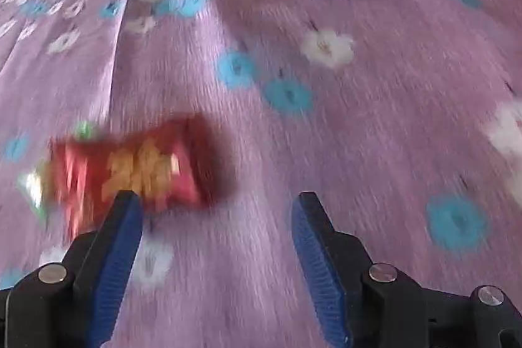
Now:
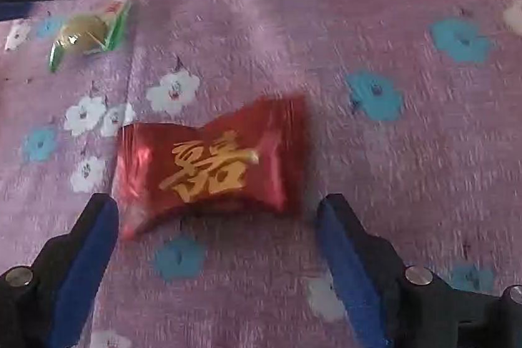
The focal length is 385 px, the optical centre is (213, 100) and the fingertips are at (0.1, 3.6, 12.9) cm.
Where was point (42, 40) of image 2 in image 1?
[9, 163]
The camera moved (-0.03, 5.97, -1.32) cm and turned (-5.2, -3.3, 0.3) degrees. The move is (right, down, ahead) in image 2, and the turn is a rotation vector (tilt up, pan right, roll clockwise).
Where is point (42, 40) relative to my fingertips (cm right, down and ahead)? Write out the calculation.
Match in image 1: (9, 163)
Lens distortion: too large to triangulate
Depth by eye ≈ 23.8 cm
Right of the camera ≈ -11.4 cm
Down from the camera ≈ -4.1 cm
From the fingertips = (right, down, depth) - fingertips = (-11.4, -4.1, 23.8) - (0.1, 3.6, 12.9) = (-11.5, -7.7, 10.9) cm
Between the fingers? no
